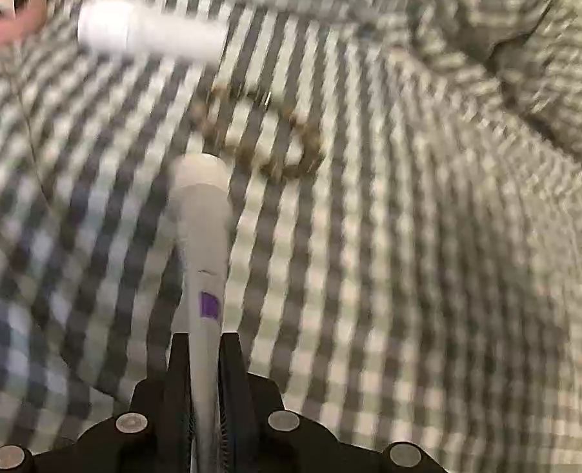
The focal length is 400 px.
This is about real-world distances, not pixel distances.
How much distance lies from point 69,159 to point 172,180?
5.4 centimetres

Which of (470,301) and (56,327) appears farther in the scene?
(470,301)

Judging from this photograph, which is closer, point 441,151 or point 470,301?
point 470,301

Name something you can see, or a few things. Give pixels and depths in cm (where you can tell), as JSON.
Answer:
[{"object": "white bottle", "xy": [153, 30], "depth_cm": 21.1}, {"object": "bead bracelet", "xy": [269, 139]}]

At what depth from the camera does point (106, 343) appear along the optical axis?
0.457 ft

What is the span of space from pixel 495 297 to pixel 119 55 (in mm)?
284

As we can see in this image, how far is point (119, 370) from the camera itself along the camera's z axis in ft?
0.448

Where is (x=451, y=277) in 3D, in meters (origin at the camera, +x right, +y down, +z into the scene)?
(0.096, 0.023, 0.222)

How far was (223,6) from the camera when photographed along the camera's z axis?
0.933 feet

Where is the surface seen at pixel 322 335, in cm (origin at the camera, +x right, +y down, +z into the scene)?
(1.5, 4.4, 17.4)

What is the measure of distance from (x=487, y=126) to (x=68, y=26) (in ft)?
1.207

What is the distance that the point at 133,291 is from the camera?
0.152m

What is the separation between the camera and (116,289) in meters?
0.150

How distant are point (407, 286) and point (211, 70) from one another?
17.8 centimetres

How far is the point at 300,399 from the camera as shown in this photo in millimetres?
157

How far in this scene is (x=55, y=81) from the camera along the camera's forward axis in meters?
0.195

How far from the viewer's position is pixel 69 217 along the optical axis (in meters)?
0.157

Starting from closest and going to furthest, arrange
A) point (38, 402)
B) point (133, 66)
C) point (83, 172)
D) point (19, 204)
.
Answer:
point (38, 402)
point (19, 204)
point (83, 172)
point (133, 66)
